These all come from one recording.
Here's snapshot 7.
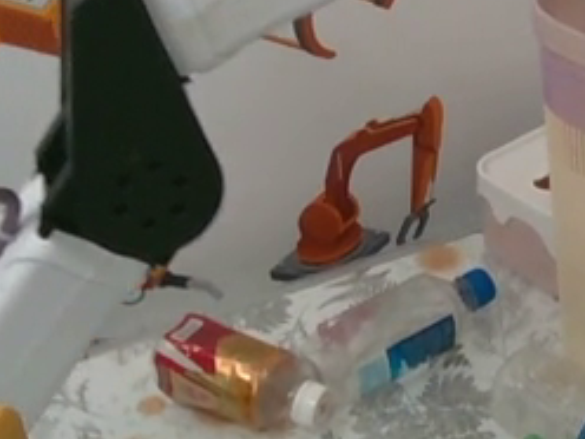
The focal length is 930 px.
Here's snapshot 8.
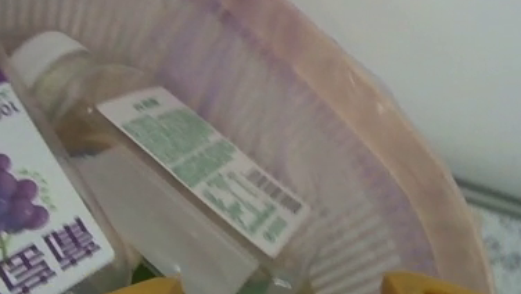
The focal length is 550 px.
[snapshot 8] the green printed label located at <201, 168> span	3.7 inches
